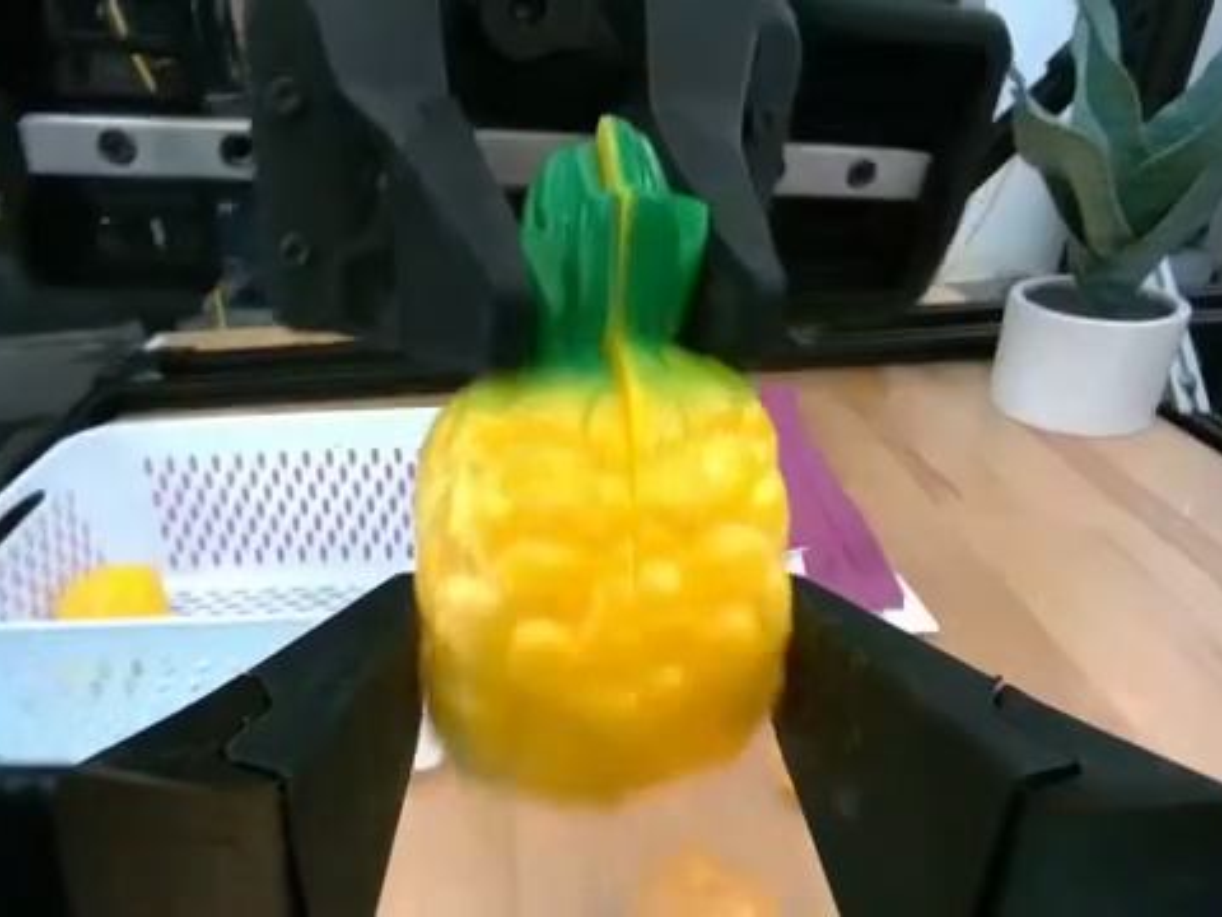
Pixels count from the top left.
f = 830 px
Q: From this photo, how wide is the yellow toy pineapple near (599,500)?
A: I'd put it at 4.0 cm.
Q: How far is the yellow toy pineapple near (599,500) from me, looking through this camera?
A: Its depth is about 8.4 cm.
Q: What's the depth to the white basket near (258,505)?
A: Approximately 40.5 cm.
